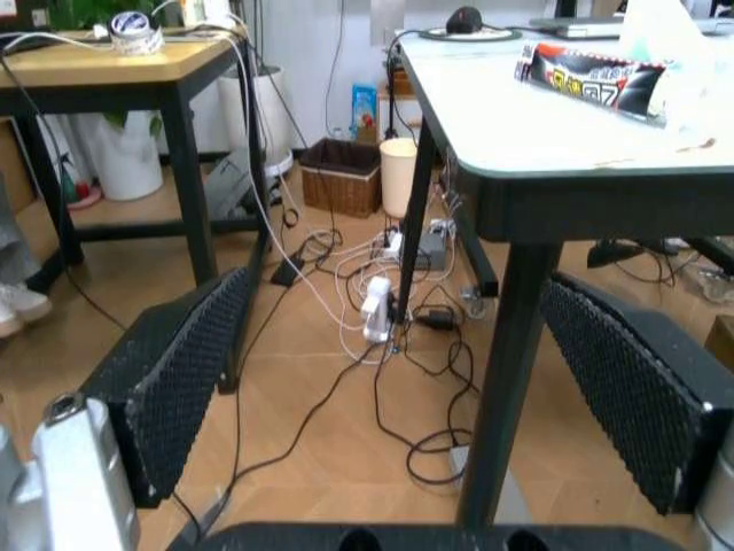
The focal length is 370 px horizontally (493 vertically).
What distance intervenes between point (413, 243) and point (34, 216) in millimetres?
2229

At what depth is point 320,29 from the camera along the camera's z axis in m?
2.334

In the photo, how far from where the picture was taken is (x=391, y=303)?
1.285 meters

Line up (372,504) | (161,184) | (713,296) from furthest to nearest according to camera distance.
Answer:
(161,184)
(713,296)
(372,504)

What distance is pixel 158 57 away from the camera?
827 mm

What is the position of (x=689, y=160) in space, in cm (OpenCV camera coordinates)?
(22.0, -6.1, 24.9)

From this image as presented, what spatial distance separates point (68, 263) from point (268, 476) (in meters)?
1.386

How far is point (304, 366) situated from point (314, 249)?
0.617 m

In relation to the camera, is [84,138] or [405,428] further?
[84,138]

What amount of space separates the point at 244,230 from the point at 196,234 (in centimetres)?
81.1

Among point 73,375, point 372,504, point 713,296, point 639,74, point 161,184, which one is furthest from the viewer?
point 161,184

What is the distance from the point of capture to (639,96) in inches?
12.22

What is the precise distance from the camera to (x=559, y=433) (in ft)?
3.378

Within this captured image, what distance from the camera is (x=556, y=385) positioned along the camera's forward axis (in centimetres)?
115.4

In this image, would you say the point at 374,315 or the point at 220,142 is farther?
the point at 220,142

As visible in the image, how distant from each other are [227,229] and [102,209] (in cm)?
94.5

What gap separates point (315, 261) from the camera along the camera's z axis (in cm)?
169.0

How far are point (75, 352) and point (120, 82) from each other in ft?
2.888

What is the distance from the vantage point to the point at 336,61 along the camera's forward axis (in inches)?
94.32

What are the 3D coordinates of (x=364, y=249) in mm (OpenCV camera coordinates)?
(2, -104, 1755)

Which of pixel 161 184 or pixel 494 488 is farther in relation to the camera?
pixel 161 184

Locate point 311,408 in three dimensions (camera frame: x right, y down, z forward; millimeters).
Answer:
(-157, 288, 1113)

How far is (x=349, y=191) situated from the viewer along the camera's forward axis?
1.957 meters
